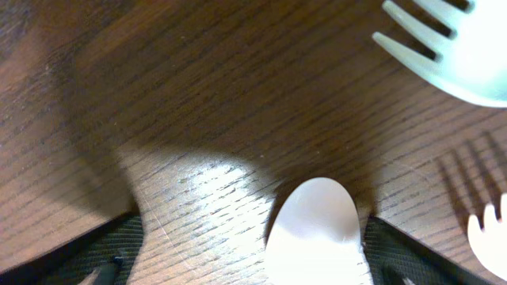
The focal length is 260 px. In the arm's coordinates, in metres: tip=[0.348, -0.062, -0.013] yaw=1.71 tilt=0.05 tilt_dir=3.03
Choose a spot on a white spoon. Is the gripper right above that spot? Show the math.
White spoon: pixel (314, 250)
Spot straight below the gripper: (250, 232)
Error right in the picture ≈ 0.025 m
Error up in the picture ≈ -0.010 m
Picture right, in the arm's axes = (cos(yaw), sin(yaw)) = (cos(1.71), sin(1.71)) = (-0.139, 0.990)
Picture up, in the arm's axes = (-sin(yaw), cos(yaw)) = (-0.990, -0.139)
Move = error right · picture right + error up · picture up = 0.025 · (-0.139, 0.990) + (-0.010) · (-0.990, -0.139) = (0.006, 0.026) m
Target = tip + move = (0.348, -0.062) + (0.006, 0.026) = (0.354, -0.036) m
Length of the move = √(0.006² + 0.026²) = 0.027 m
Lined up (within 0.02 m)? 0.027 ≥ 0.02, so no
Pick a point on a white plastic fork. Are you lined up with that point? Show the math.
White plastic fork: pixel (467, 70)
Spot straight below the gripper: (250, 232)
Error right in the picture ≈ 0.056 m
Error up in the picture ≈ 0.060 m
Picture right, in the arm's axes = (cos(yaw), sin(yaw)) = (cos(1.71), sin(1.71)) = (-0.139, 0.990)
Picture up, in the arm's axes = (-sin(yaw), cos(yaw)) = (-0.990, -0.139)
Move = error right · picture right + error up · picture up = 0.056 · (-0.139, 0.990) + 0.060 · (-0.990, -0.139) = (-0.067, 0.047) m
Target = tip + move = (0.348, -0.062) + (-0.067, 0.047) = (0.281, -0.015) m
Length of the move = √((-0.067)² + 0.047²) = 0.082 m
Lined up (within 0.02 m)? 0.082 ≥ 0.02, so no
